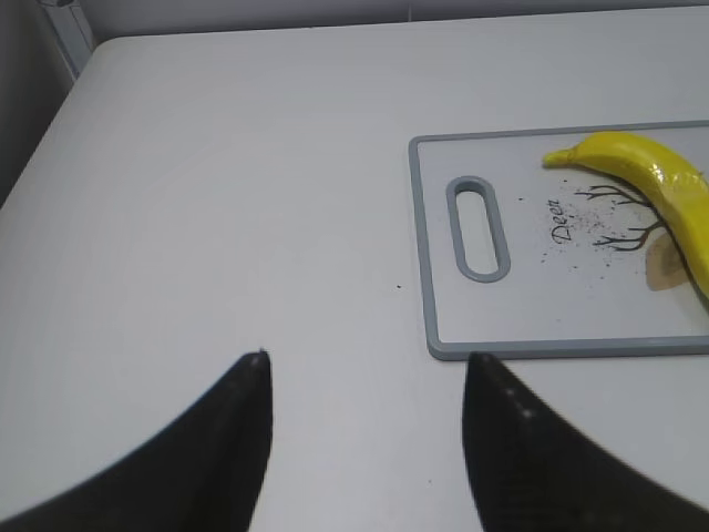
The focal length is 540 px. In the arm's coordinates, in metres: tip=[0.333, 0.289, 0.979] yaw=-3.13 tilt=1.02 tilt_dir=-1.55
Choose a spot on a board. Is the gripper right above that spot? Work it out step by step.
Board: pixel (554, 310)
Where the gripper would land: below the image
Gap right in the image: about 0.131 m
Gap up in the image: about 0.154 m
Image right, in the arm's axes = (cos(yaw), sin(yaw)) = (cos(-3.13), sin(-3.13)) = (-1.000, -0.012)
Image up, in the arm's axes = (-sin(yaw), cos(yaw)) = (0.012, -1.000)
Move = gap right * image right + gap up * image up = 0.131 * (-1.000, -0.012) + 0.154 * (0.012, -1.000) = (-0.129, -0.156) m
Goal = tip + move = (0.333, 0.289) + (-0.129, -0.156) = (0.204, 0.133) m
Length of the move = sqrt((-0.129)^2 + (-0.156)^2) = 0.202 m
Lined up (within 0.02 m)? 0.202 >= 0.02, so no
